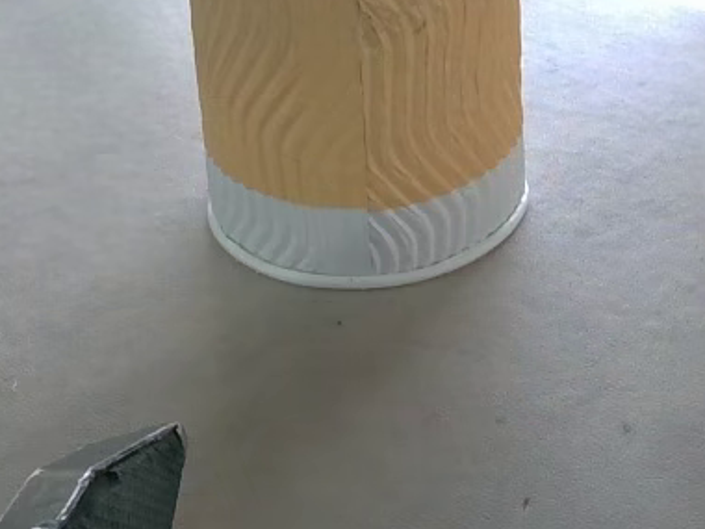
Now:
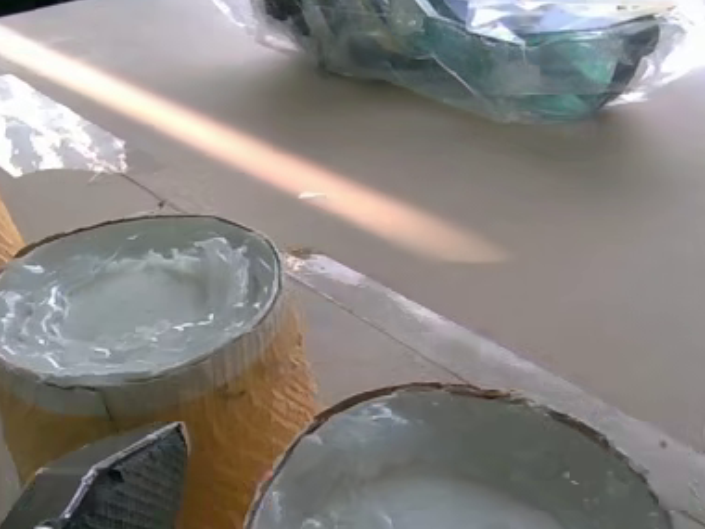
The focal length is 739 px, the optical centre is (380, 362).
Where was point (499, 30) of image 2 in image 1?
out of view
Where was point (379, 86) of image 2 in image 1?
out of view
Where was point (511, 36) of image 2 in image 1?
out of view
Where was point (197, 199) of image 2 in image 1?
out of view
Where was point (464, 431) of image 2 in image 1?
out of view
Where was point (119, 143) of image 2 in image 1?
out of view
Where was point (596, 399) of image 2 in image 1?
out of view
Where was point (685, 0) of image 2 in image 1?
out of view
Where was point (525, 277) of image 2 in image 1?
out of view
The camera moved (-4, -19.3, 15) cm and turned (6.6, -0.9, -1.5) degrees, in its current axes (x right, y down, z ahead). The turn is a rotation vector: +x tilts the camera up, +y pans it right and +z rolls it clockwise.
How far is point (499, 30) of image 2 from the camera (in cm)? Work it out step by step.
Match in image 1: out of view, so can't triangulate
Depth ≈ 34.0 cm
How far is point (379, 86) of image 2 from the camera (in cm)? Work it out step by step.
Match in image 1: out of view, so can't triangulate
Depth ≈ 41.8 cm
